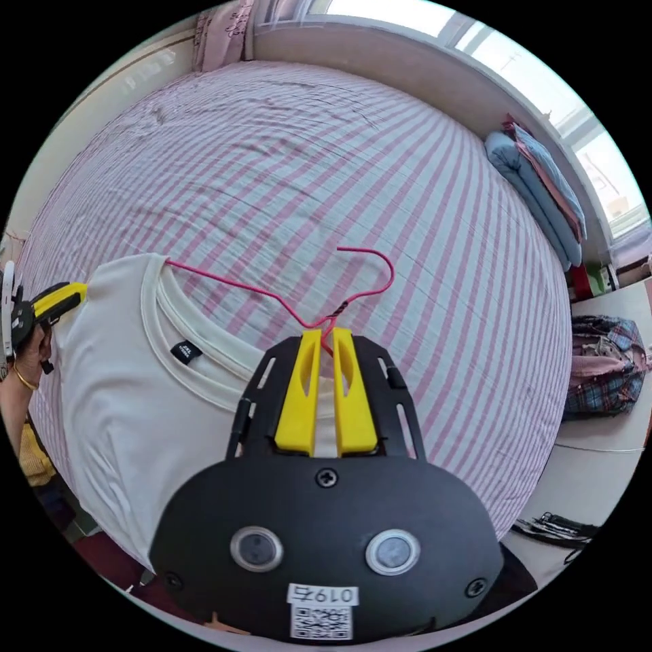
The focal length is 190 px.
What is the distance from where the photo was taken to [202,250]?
189 mm

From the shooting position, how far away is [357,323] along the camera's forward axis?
0.680 feet

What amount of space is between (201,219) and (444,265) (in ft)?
1.143

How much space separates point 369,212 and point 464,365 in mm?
252

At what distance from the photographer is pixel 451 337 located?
22.8cm

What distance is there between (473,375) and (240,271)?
1.121 feet

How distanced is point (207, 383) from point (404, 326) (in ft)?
0.751

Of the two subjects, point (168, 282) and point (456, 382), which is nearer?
point (168, 282)

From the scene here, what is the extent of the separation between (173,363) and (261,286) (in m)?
0.131

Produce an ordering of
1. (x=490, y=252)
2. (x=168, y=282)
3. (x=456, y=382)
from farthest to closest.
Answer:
(x=490, y=252) → (x=456, y=382) → (x=168, y=282)

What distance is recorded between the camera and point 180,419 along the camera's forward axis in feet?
0.512

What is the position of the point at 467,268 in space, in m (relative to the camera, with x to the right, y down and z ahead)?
(0.227, -0.099, 0.251)

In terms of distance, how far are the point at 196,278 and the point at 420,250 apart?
29.1cm

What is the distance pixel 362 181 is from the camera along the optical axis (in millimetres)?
238

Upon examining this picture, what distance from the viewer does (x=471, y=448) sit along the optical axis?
21.2cm

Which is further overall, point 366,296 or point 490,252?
point 490,252

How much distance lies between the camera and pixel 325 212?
21.9cm

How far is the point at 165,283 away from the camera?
175 millimetres

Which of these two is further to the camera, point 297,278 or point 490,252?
point 490,252

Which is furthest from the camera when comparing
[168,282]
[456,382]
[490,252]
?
[490,252]

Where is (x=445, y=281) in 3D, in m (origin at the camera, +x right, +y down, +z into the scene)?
(0.168, -0.069, 0.238)

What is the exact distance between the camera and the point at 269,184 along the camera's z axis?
21.4cm

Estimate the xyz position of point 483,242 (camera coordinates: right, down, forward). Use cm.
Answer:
(30.0, -16.8, 27.1)
